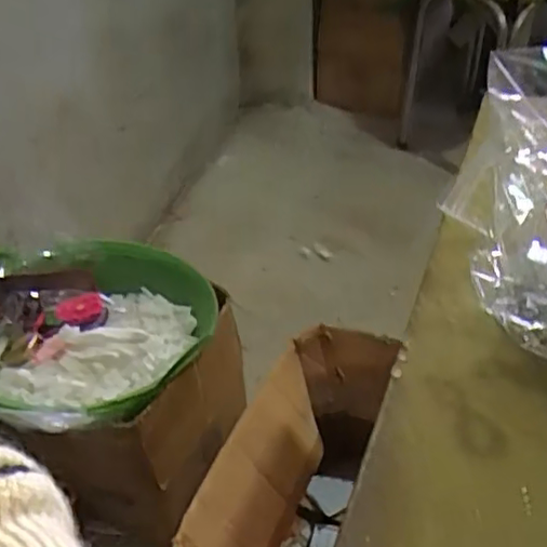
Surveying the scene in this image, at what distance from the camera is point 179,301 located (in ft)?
3.606

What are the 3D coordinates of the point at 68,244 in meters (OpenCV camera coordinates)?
(-0.342, -0.048, 1.120)

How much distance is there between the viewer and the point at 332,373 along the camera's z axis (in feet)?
3.231

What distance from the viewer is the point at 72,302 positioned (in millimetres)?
1021

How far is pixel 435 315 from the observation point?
1.363ft

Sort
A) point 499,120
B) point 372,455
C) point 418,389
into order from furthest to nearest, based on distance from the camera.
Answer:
1. point 499,120
2. point 418,389
3. point 372,455

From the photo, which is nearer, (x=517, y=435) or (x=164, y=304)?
(x=517, y=435)

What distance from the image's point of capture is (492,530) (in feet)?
0.986

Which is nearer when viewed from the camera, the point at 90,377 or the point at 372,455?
the point at 372,455

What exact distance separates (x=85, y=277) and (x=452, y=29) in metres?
1.165

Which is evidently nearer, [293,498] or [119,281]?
[293,498]

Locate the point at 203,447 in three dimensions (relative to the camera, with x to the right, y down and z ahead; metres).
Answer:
(-0.100, 0.248, 0.950)

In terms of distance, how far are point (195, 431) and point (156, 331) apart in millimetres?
175

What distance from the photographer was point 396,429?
1.160 ft

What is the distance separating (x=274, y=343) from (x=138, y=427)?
1.981ft

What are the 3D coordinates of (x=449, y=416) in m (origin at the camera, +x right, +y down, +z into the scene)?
(0.092, 0.076, 0.357)

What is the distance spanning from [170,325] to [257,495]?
12.44 inches

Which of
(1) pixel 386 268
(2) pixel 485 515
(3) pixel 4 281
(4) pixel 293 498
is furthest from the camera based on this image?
(1) pixel 386 268

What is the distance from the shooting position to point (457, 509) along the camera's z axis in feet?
1.017

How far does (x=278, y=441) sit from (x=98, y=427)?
0.761 ft

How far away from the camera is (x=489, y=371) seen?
379 millimetres

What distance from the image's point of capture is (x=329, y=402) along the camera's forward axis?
999 millimetres

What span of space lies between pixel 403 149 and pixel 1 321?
1.266m
